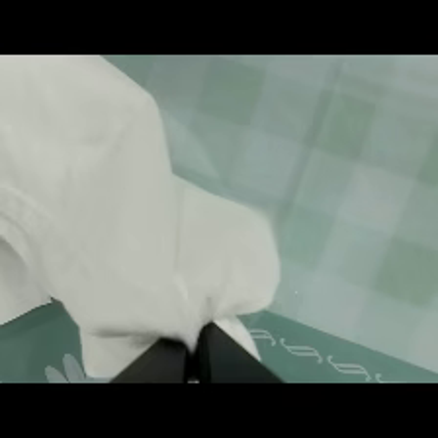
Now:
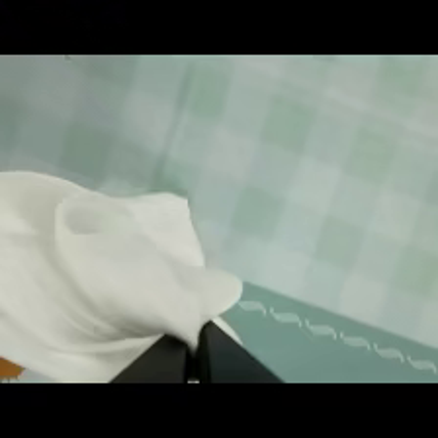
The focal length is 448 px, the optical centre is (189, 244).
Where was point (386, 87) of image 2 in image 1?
out of view
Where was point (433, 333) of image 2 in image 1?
out of view
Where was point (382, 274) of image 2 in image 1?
out of view
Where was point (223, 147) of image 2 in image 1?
[372, 191]
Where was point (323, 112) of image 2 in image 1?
out of view
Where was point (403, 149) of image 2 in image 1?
out of view
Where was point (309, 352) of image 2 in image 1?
out of view
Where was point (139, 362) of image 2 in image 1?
on the gripper
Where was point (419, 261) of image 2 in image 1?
out of view
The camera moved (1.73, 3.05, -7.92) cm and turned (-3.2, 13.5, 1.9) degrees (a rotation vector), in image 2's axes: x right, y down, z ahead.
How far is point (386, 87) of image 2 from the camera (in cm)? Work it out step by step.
In image 1: out of view, so can't triangulate
Depth ≈ 40.2 cm
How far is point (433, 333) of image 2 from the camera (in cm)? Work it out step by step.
In image 1: out of view, so can't triangulate
Depth ≈ 43.3 cm
